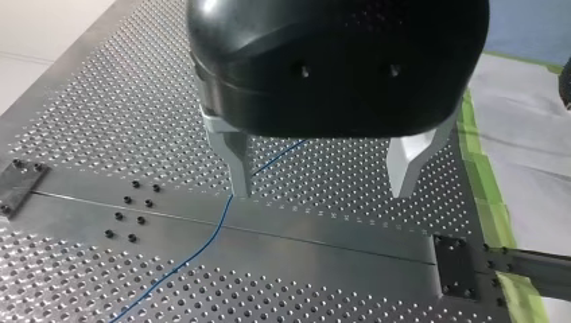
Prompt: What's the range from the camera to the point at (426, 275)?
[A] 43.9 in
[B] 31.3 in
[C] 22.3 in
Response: C

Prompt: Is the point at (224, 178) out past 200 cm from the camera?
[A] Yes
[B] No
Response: B

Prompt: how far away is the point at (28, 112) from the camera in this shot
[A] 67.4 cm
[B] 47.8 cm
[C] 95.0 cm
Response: A

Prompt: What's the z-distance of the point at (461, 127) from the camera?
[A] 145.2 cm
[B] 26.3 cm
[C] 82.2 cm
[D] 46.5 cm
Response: C

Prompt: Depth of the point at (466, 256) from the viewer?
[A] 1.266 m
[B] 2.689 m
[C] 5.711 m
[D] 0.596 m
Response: D

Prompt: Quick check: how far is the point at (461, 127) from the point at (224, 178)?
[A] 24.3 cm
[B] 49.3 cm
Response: B

